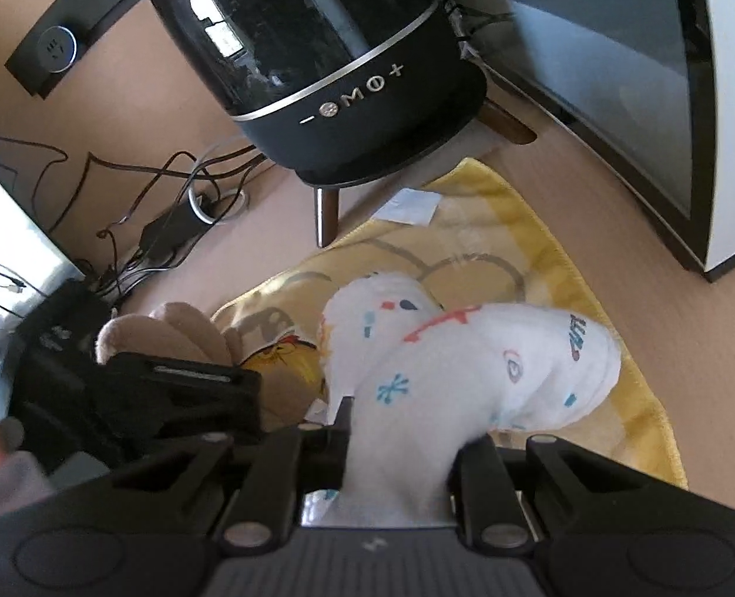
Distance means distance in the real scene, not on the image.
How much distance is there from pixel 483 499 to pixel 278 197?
18.83 inches

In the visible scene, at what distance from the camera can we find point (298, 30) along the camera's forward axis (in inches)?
9.85

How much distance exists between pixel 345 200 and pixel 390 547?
391 millimetres

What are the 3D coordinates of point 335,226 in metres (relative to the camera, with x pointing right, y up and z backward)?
(-0.030, 0.066, -0.399)

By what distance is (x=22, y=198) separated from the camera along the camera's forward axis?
495mm

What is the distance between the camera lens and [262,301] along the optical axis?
0.392 m

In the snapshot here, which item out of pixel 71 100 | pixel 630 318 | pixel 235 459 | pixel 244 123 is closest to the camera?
pixel 235 459

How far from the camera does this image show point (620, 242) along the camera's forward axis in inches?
9.86

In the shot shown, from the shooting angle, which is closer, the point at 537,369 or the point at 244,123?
the point at 537,369

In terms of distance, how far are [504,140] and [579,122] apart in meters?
0.087

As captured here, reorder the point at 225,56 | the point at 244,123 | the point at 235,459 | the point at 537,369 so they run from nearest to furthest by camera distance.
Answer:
the point at 235,459
the point at 537,369
the point at 225,56
the point at 244,123

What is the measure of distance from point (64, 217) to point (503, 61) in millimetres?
628

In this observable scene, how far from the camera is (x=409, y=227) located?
0.351 meters

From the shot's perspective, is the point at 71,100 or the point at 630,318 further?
the point at 71,100

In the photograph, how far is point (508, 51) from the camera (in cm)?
34.8

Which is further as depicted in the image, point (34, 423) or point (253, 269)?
point (253, 269)

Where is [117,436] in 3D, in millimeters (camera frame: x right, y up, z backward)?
(-126, -69, -186)

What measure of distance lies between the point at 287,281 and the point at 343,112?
169 mm

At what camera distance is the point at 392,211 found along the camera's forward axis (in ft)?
1.210

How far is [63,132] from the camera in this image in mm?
456

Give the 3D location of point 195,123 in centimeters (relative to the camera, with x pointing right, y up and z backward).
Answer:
(-22.2, 22.5, -50.2)

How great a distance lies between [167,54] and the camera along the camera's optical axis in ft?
1.407

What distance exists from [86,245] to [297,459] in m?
0.673
